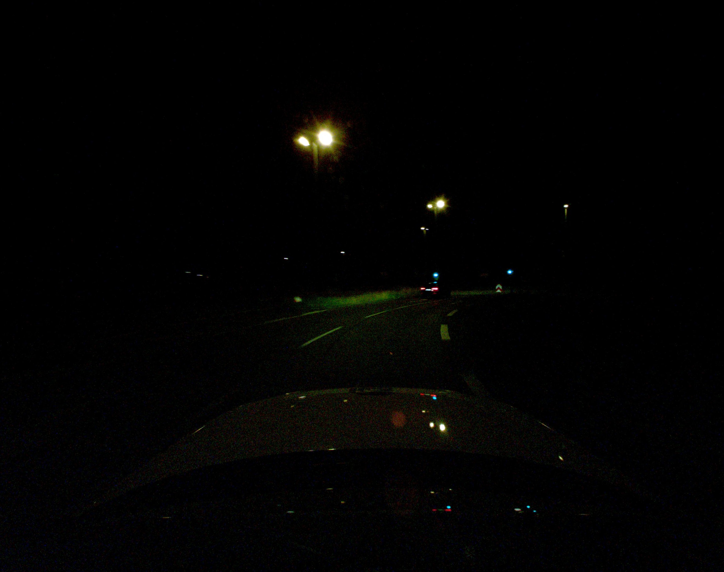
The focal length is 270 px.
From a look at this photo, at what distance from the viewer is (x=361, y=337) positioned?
303 inches

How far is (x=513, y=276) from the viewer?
52.8 m

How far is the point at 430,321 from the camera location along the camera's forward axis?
36.8ft

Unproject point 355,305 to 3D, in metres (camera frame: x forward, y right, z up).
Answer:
(18.49, -0.79, -1.39)

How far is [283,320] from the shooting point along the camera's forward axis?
1107 centimetres

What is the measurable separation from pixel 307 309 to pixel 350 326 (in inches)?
280

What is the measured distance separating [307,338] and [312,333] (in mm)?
666

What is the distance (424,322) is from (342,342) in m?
4.85

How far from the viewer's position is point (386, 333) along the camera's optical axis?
27.4ft

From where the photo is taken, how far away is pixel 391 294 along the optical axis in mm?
24214

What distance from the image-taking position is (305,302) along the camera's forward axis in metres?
16.1

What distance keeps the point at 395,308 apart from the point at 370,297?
5123mm

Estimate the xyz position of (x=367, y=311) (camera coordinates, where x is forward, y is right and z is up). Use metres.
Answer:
(15.02, 0.04, -1.47)

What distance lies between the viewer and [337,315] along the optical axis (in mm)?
13031

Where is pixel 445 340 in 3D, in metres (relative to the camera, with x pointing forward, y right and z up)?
(7.36, 2.13, -1.51)

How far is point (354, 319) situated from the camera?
38.4 feet
